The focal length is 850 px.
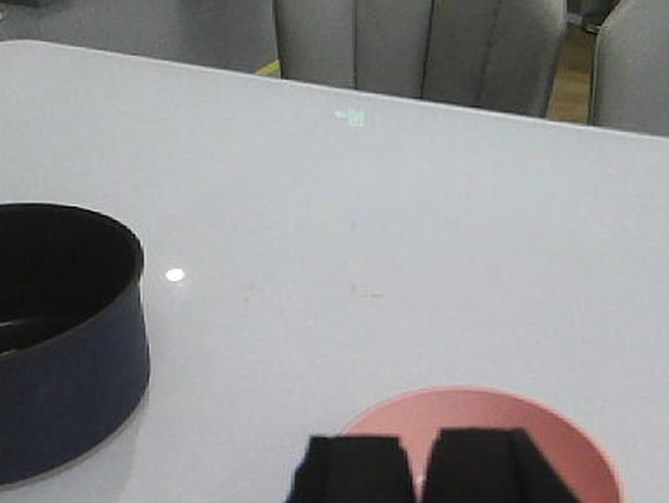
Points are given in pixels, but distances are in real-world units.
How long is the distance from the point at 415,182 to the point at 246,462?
1.217 ft

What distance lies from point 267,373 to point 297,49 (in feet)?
3.129

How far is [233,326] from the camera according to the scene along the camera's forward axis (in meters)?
0.574

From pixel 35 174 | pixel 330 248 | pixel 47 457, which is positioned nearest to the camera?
pixel 47 457

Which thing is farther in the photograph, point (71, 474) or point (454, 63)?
point (454, 63)

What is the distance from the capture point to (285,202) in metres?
0.736

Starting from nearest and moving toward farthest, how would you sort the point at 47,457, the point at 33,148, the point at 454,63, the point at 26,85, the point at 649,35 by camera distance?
the point at 47,457 → the point at 33,148 → the point at 26,85 → the point at 649,35 → the point at 454,63

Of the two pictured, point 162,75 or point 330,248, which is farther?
point 162,75

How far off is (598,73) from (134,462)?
0.915 meters

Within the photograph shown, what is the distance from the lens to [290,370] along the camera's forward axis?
1.747 ft

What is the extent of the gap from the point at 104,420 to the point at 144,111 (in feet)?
1.693

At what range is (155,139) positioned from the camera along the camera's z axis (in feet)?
2.810

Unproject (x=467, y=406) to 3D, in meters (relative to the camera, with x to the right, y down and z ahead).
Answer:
(0.065, 0.077, 0.417)

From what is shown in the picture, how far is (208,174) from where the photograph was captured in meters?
0.787

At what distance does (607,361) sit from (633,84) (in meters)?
0.734

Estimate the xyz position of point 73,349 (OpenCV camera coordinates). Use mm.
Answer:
(-126, 48, 425)

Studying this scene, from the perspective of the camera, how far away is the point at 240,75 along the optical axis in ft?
3.374

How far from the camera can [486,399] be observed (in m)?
0.418

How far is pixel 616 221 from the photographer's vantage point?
697 millimetres

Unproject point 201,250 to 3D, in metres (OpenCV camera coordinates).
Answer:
(-0.101, -0.001, 0.666)

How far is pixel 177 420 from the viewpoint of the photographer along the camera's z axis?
494 millimetres

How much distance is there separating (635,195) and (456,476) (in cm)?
69.4

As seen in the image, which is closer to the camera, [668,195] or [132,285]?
[132,285]
